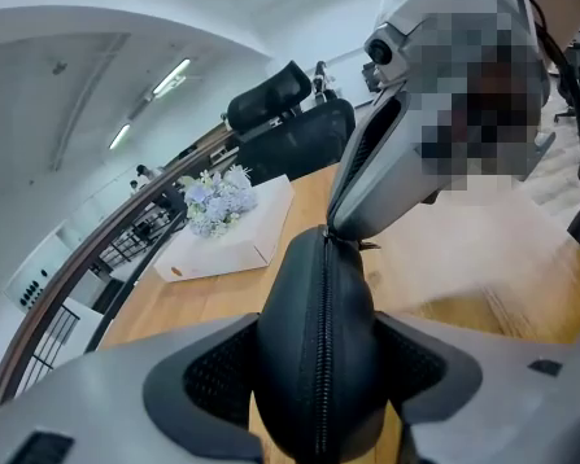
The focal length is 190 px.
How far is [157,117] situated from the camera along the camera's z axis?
410.5 centimetres

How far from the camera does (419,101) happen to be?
6.8 centimetres

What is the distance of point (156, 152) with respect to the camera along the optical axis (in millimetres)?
4637

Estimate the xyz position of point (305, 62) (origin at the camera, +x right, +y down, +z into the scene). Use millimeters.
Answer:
(236, -3602, 3340)

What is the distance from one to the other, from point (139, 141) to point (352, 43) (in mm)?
5772

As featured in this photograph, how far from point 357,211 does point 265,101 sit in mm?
724

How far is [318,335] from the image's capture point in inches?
3.26

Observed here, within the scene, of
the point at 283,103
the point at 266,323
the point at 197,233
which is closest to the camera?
the point at 266,323

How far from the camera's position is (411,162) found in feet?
0.23

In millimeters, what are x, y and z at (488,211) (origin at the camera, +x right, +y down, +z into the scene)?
(257, -22, 180)

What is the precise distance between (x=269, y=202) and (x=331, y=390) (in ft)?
1.12

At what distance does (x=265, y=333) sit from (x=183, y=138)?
5.72m

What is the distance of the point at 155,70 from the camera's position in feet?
9.78

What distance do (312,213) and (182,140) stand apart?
18.066 ft

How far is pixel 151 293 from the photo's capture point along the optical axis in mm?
485

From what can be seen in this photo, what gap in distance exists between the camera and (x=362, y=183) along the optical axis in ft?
0.29

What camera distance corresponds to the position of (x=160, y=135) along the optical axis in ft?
14.41

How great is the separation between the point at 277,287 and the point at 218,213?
0.918 ft

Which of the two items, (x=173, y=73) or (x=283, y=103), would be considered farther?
(x=173, y=73)

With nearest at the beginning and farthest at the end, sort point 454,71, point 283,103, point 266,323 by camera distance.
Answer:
point 454,71 → point 266,323 → point 283,103

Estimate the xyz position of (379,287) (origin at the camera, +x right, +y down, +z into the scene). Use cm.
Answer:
(10.0, 6.4, 20.5)

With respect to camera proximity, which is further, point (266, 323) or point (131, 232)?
point (131, 232)

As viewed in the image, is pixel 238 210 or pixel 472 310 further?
pixel 238 210
